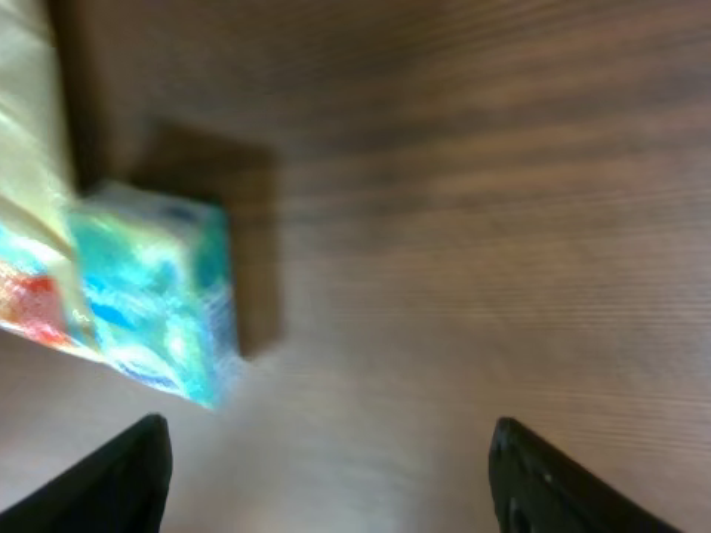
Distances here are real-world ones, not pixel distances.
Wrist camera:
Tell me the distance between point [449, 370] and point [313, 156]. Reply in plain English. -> About 8.1 centimeters apart.
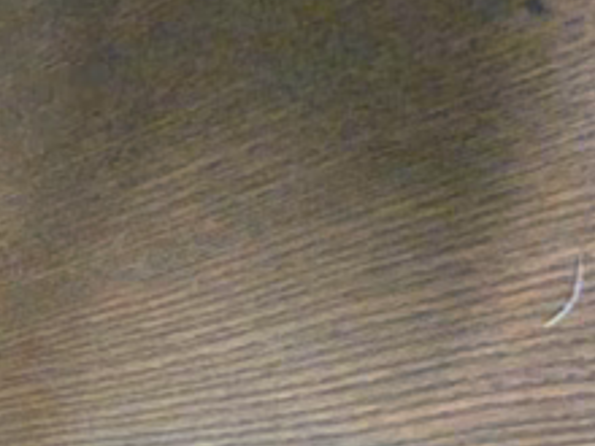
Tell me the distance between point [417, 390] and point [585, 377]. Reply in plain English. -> About 2.8 centimeters apart.
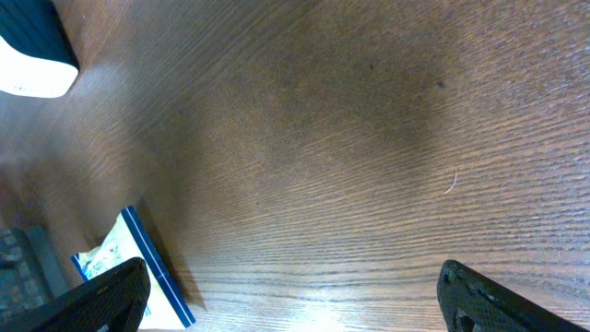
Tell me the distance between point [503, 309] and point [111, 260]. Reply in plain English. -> About 37.7 centimeters apart.
